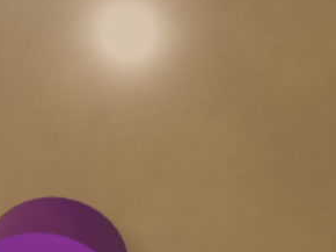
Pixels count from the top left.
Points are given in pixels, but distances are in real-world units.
the spot at <77, 176>–the spot at <31, 58> distance - 0.04 m
the spot at <282, 133> camera distance - 0.16 m
distance from camera to the spot at <31, 58> - 0.15 m
camera depth of the spot at <77, 176> - 0.16 m
viewer distance to the spot at <38, 71> - 0.15 m
the spot at <86, 94> distance from viewpoint - 0.16 m
